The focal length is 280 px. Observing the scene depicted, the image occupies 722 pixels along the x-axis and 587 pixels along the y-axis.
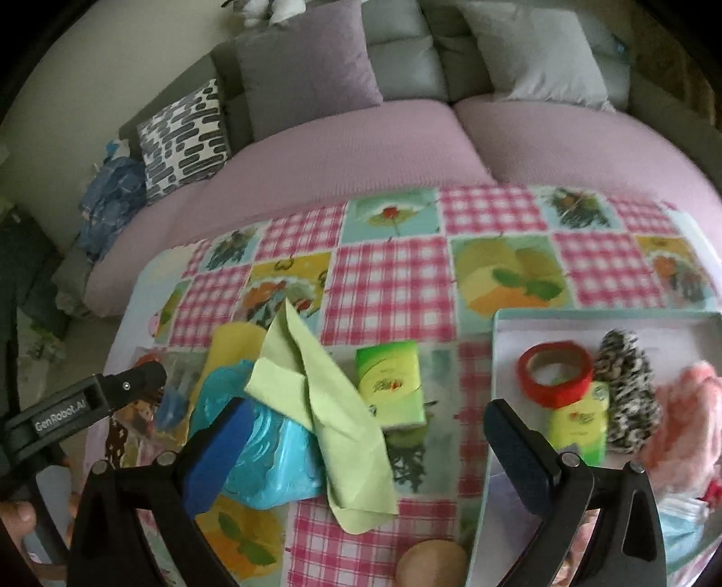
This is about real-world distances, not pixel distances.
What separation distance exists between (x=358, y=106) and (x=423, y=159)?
38.4cm

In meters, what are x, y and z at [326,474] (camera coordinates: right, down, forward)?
(-0.026, 0.100, 0.158)

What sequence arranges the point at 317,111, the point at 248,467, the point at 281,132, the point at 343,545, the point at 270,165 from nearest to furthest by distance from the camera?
the point at 248,467 → the point at 343,545 → the point at 270,165 → the point at 317,111 → the point at 281,132

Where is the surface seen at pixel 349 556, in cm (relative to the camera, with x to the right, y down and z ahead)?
(-1.2, 17.6, 14.9)

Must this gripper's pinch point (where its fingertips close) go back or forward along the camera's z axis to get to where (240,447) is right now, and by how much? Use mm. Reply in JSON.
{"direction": "back", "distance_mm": 36}

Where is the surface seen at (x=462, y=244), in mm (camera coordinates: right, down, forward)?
(100, -76, 268)

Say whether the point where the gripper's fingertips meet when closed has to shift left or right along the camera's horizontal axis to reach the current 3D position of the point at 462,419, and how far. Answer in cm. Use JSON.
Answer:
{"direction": "right", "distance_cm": 7.0}

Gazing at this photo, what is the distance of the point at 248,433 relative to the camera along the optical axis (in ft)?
0.330

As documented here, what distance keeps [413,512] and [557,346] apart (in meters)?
0.158

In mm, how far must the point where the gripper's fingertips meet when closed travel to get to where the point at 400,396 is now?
63

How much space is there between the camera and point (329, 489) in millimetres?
150

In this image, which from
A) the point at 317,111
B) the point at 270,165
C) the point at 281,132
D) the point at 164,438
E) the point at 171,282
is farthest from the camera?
the point at 281,132

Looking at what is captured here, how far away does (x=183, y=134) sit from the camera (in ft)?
2.090

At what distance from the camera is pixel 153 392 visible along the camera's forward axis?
20.1 cm

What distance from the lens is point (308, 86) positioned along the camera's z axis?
1.774 feet

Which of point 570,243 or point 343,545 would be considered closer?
point 343,545

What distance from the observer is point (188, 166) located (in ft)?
2.297

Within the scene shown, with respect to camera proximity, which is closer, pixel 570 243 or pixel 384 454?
pixel 384 454

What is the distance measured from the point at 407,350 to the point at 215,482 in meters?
0.158

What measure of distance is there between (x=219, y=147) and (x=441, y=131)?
0.749 meters

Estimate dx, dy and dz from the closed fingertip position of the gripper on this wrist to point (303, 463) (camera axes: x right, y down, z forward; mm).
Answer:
(-37, 45, 9)

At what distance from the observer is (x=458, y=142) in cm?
42.2

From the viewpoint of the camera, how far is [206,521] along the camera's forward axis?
0.599 feet

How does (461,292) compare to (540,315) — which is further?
(461,292)

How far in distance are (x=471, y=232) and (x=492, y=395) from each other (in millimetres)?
183

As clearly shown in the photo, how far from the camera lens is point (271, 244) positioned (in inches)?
13.87

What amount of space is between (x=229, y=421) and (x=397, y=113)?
72.0 cm
